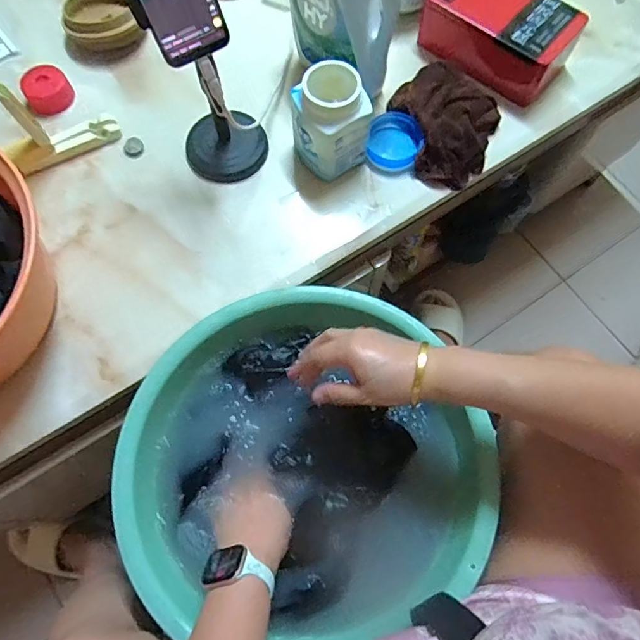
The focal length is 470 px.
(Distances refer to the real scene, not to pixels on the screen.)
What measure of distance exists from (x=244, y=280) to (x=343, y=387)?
214mm

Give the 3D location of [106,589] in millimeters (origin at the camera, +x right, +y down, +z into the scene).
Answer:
(-273, 343, 594)

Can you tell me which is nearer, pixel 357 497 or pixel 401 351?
pixel 401 351

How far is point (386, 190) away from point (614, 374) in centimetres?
38.0

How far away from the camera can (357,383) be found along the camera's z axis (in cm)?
44.9

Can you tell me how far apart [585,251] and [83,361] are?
44.00 inches

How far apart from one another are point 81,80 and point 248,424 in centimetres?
56.6

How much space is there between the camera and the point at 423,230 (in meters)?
0.87

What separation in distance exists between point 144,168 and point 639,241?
110.3 centimetres

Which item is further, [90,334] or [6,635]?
[6,635]

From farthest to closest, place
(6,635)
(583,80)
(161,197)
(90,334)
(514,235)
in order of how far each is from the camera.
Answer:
(514,235) → (6,635) → (583,80) → (161,197) → (90,334)

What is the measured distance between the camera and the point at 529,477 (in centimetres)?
47.4

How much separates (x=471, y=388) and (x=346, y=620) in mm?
283

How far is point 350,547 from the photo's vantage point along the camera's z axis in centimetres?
51.9

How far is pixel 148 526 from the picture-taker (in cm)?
50.2

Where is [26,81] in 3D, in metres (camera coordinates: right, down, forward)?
(-0.403, -0.327, 0.665)

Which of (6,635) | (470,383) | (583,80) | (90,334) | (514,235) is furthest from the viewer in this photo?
(514,235)

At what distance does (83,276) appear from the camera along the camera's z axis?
0.59 m

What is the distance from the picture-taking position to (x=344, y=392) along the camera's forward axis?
0.46 metres

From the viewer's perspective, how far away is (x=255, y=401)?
1.889 feet

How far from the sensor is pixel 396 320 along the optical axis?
55.9cm

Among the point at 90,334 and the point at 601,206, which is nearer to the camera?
the point at 90,334

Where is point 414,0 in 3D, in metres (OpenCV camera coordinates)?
(0.141, -0.478, 0.717)
